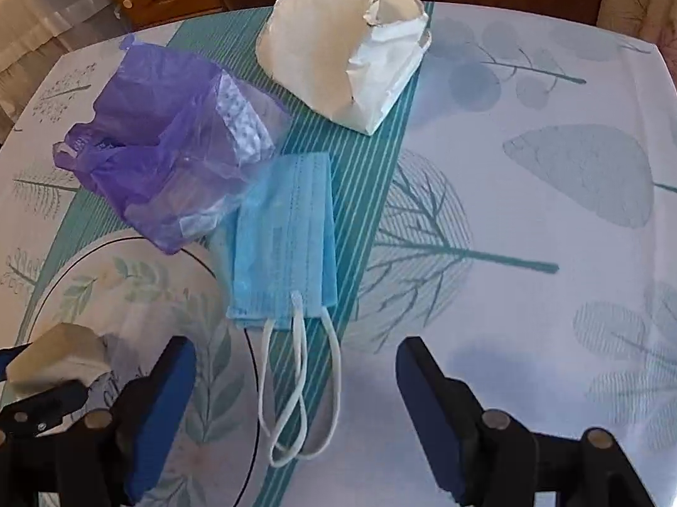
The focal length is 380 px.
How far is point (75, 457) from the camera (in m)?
0.060
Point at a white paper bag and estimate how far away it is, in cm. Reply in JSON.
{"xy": [345, 49], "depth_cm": 16.2}
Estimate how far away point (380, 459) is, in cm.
13.4
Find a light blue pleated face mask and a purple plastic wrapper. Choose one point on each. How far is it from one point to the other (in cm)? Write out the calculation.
Light blue pleated face mask: pixel (275, 253), depth ≈ 16.6 cm
Purple plastic wrapper: pixel (177, 139), depth ≈ 16.4 cm
Difference in the image plane ≈ 6.8 cm
Depth difference = 16.6 - 16.4 = 0.2 cm
Total distance = sqrt(difference in the image plane^2 + depth difference^2) = sqrt(6.8^2 + 0.2^2) = 6.8 cm
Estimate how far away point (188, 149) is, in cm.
16.7
